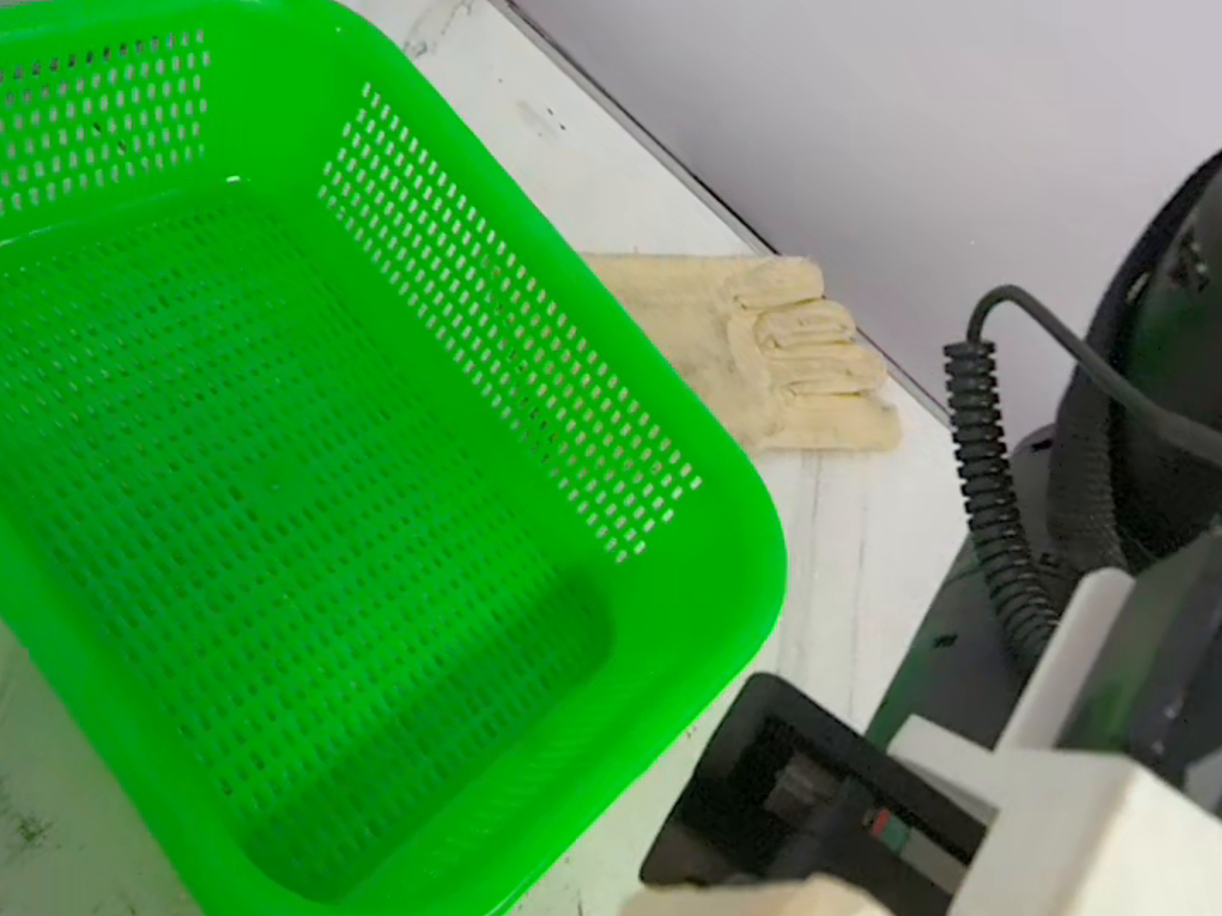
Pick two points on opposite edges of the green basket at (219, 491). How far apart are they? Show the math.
True span ≈ 37.7 cm
Opposite edges: (0, 10), (582, 836)
Span in the image = √((582 − 0)² + (836 − 10)²) = 1010 px
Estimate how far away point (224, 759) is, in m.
0.434
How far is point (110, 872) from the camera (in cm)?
40.1
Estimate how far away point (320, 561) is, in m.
0.497
